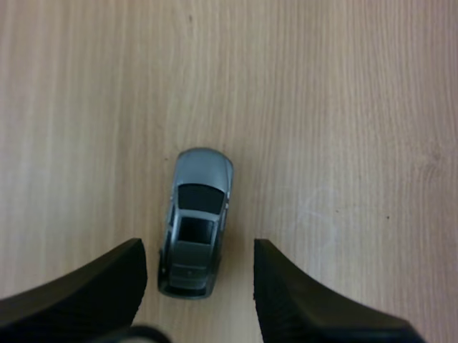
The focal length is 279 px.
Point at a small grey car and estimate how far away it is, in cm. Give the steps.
Pixel: (196, 221)
Opposite edges: (183, 297), (207, 147)
Apparent size = √((207 − 183)² + (297 − 147)²) = 152 px
Actual size ≈ 6.7 cm
Depth = focal length × actual size ÷ apparent size = 279 × 6.7 ÷ 152 = 12.3 cm
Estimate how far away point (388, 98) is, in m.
0.148
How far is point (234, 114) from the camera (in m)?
0.140
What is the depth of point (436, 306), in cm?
14.6
